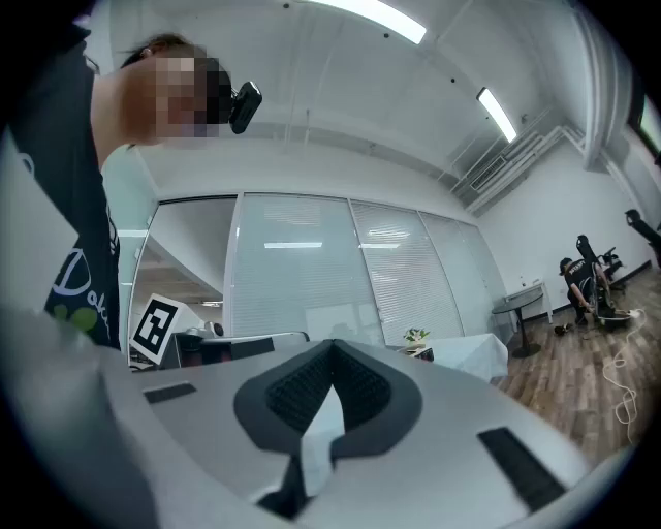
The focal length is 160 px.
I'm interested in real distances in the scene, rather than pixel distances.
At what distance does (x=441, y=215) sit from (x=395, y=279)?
1769 millimetres

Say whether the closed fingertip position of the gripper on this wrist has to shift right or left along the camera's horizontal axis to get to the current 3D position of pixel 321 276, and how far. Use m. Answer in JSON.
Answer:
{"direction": "left", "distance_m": 0.084}

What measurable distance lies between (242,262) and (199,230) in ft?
4.440

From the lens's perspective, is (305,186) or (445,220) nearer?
(305,186)

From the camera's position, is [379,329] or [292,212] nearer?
[379,329]

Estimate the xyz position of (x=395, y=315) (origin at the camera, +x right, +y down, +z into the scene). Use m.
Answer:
(0.531, 0.449, 1.256)

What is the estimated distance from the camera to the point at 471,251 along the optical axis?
2188 millimetres

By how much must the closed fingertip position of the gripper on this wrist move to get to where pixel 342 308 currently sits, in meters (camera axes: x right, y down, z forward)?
(0.075, 0.287, 1.046)

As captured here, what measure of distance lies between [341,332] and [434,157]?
3.238m

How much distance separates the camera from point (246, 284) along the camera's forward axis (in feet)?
3.312

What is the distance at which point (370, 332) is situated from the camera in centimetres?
113.7

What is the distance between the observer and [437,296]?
1502 millimetres

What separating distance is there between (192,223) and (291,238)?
145.6 cm

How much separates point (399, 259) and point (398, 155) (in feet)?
7.126

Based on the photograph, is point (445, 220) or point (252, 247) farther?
point (445, 220)

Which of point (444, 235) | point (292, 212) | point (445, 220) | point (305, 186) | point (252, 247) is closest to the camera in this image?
point (252, 247)

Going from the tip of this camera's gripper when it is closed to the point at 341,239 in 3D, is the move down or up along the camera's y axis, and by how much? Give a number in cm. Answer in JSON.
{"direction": "up", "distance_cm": 27.8}

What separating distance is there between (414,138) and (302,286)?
2.829 metres

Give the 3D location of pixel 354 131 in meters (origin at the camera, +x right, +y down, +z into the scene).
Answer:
(0.298, -1.842, 1.785)

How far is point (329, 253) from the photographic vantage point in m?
1.320

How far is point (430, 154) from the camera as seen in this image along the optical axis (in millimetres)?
2182

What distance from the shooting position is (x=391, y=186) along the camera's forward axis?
6.889ft

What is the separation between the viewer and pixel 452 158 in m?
2.277

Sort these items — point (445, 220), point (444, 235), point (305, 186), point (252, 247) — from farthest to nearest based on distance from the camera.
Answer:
point (445, 220), point (444, 235), point (305, 186), point (252, 247)

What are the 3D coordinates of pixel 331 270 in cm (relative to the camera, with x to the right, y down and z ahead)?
(-1.9, 5.4, 125.9)

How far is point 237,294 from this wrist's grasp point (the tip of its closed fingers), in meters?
1.088

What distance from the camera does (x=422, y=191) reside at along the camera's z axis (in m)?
2.385
